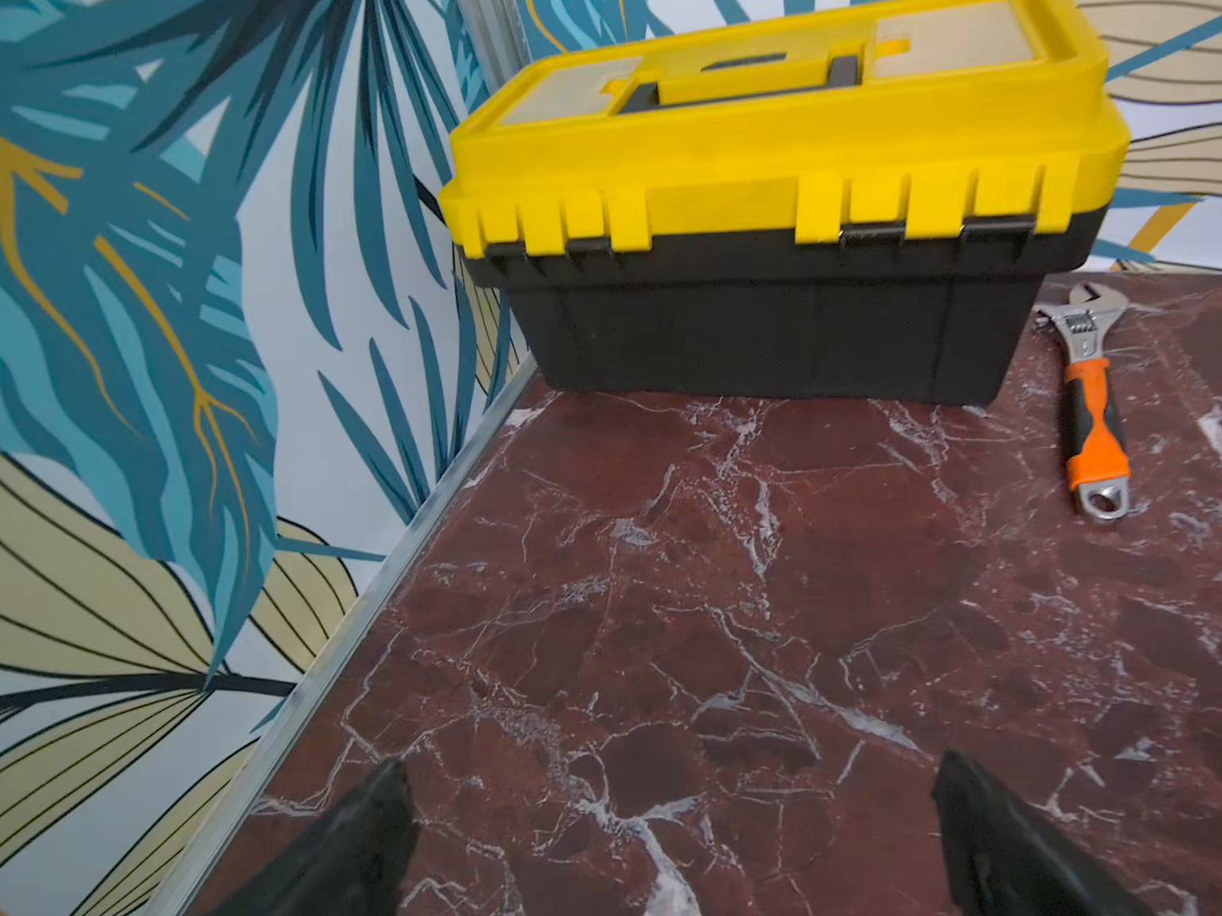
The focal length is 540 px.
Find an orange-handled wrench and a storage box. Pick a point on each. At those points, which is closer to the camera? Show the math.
Orange-handled wrench: pixel (1081, 320), depth ≈ 37.1 cm
Storage box: pixel (778, 207), depth ≈ 27.1 cm
Comparison: 27.1 < 37.1
Closer to the camera: storage box
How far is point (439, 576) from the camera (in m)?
0.347
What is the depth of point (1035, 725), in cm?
23.8
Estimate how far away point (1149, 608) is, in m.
0.259
